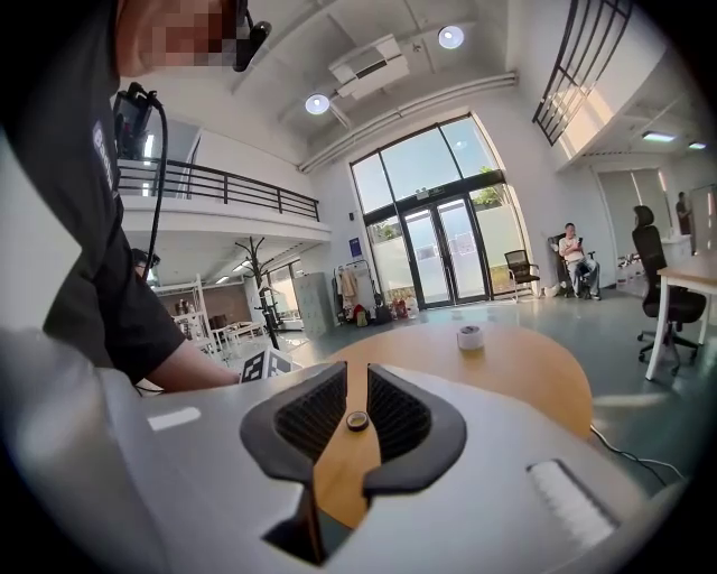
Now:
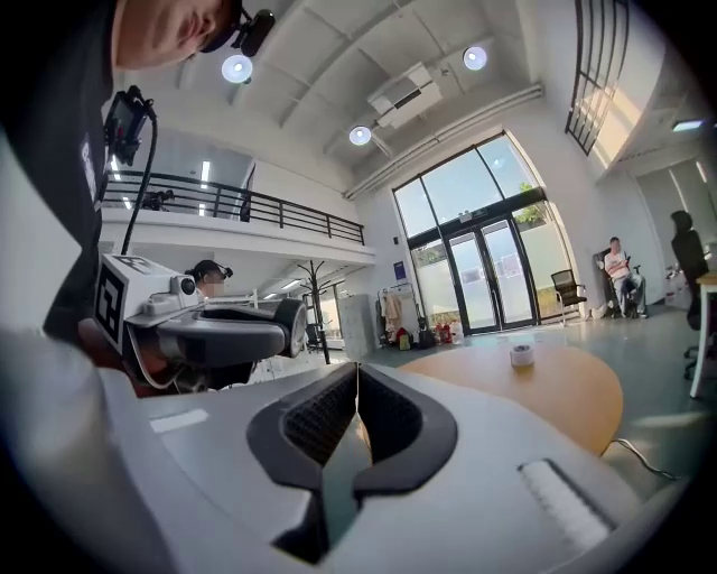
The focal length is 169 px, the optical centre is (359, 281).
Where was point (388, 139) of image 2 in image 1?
[347, 110]
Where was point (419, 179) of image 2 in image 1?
[378, 154]
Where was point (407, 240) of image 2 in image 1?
[363, 216]
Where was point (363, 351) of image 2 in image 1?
[321, 330]
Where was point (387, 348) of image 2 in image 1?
[345, 325]
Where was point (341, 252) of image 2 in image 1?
[295, 229]
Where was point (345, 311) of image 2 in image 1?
[301, 290]
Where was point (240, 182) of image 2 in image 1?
[185, 155]
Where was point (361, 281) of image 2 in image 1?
[316, 259]
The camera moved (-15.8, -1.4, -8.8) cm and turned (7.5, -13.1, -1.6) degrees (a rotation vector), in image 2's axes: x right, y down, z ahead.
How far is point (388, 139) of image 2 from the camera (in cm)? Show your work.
Same point in image 1: (347, 110)
Lens distortion: too large to triangulate
Depth ≈ 407.1 cm
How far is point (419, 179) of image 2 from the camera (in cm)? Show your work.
Same point in image 1: (378, 154)
Lens distortion: too large to triangulate
Depth ≈ 421.6 cm
